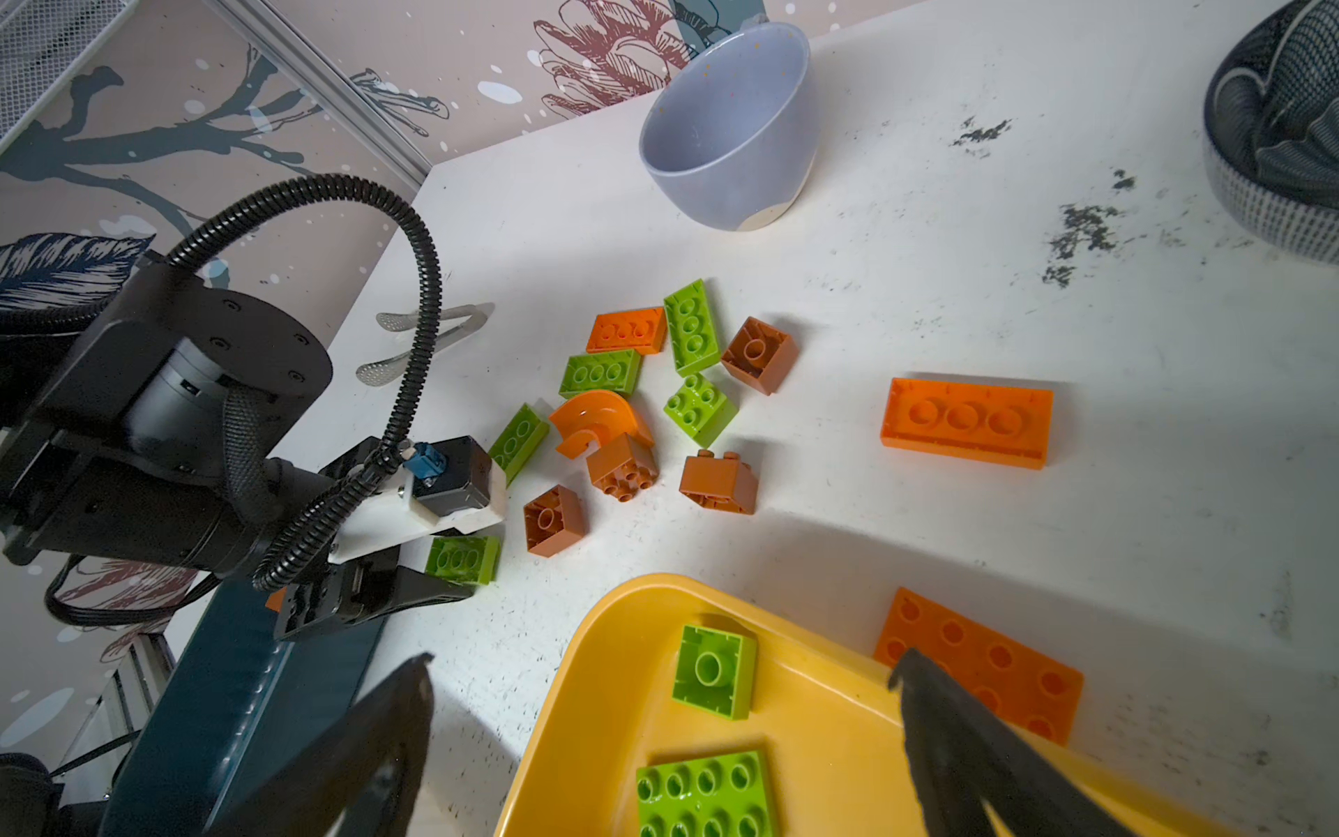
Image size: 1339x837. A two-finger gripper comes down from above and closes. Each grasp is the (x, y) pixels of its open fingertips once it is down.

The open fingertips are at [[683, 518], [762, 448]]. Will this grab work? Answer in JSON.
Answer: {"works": true}

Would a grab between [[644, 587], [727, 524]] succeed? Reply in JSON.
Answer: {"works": false, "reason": "finger_hits_object"}

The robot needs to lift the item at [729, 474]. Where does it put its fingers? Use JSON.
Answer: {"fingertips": [[718, 529], [736, 444]]}

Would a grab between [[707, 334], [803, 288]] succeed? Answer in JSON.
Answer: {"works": false, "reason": "misses"}

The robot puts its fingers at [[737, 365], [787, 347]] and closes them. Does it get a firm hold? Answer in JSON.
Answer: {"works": false, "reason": "too_narrow"}

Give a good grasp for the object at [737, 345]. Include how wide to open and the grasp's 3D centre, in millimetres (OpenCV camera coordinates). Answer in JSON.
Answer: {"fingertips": [[712, 375], [815, 336]], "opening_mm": 67, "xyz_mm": [57, -31, 291]}

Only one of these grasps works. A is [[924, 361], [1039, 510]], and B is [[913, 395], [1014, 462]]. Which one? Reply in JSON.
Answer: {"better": "A", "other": "too_narrow"}

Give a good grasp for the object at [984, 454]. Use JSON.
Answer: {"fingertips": [[953, 484], [970, 372]]}

